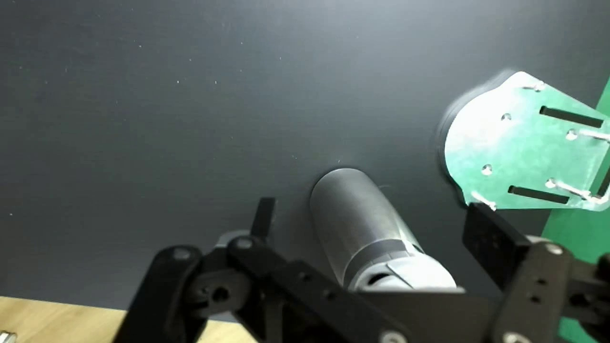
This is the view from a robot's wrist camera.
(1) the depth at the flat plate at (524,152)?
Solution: 18.8 inches
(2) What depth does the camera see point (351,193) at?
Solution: 15.1 inches
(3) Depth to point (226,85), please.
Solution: 17.0 inches
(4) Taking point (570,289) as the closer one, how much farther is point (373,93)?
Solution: 13.4 inches
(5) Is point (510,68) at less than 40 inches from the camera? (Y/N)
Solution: Y
